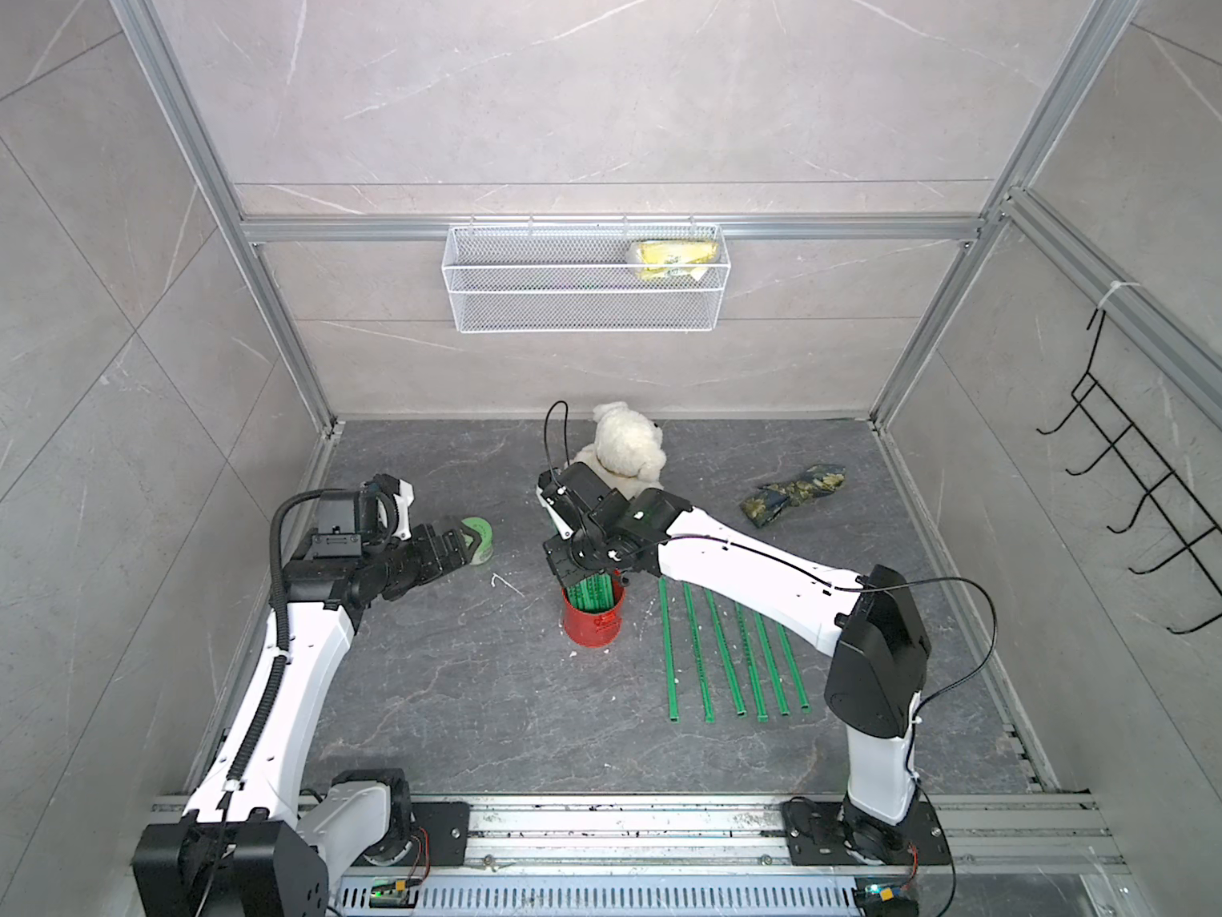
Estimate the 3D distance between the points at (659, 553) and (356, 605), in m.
0.298
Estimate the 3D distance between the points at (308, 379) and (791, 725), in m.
1.056
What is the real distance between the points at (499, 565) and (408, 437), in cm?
37.0
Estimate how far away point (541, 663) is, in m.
0.898
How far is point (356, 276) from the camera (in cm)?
102.1
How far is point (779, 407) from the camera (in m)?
1.263
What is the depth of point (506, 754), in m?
0.818
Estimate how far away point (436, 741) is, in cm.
82.9
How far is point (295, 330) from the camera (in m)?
1.098
